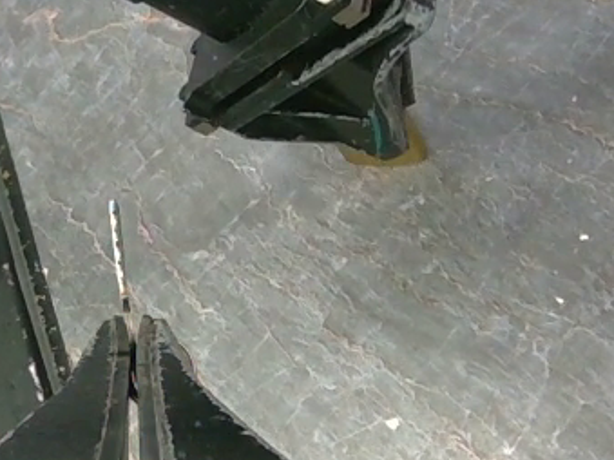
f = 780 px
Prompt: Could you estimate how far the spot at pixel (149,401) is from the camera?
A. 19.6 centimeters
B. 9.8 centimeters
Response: B.

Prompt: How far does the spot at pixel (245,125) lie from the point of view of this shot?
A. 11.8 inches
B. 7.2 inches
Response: A.

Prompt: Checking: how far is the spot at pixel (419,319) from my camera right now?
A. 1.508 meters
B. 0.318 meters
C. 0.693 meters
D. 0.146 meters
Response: B.

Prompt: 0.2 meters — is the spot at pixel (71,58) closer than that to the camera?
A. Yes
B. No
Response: B.

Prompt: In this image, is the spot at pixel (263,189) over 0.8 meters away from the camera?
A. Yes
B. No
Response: B.

